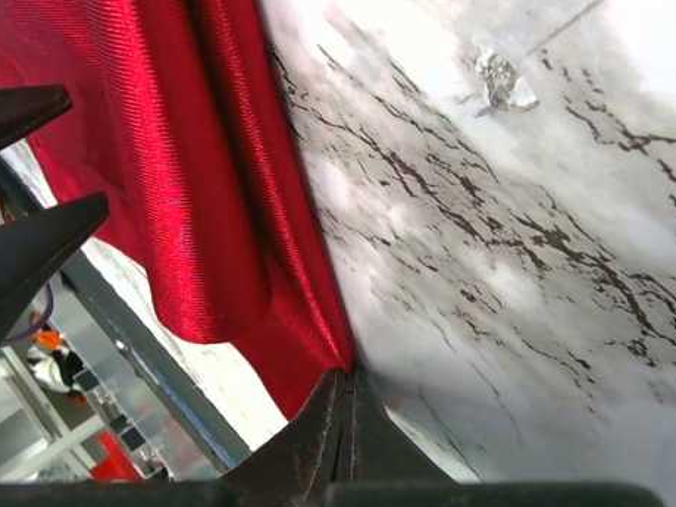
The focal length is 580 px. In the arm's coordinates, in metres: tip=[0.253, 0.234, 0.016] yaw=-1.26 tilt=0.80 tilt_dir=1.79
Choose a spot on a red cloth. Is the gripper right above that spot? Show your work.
Red cloth: at (152, 37)
Where the gripper would land: (358, 375)
Error right in the picture ~ -0.033 m
Error up in the picture ~ 0.081 m
Picture right, in the arm's axes = (cos(yaw), sin(yaw)) = (cos(-1.26), sin(-1.26)) = (0.306, -0.952)
Picture up, in the arm's axes = (-sin(yaw), cos(yaw)) = (0.952, 0.306)
Move = error right * picture right + error up * picture up = -0.033 * (0.306, -0.952) + 0.081 * (0.952, 0.306) = (0.067, 0.056) m
New position = tip + move = (0.253, 0.234) + (0.067, 0.056) = (0.320, 0.290) m
Distance to move = sqrt(0.067**2 + 0.056**2) = 0.087 m
Lined up (within 0.02 m)? 0.087 >= 0.02, so no
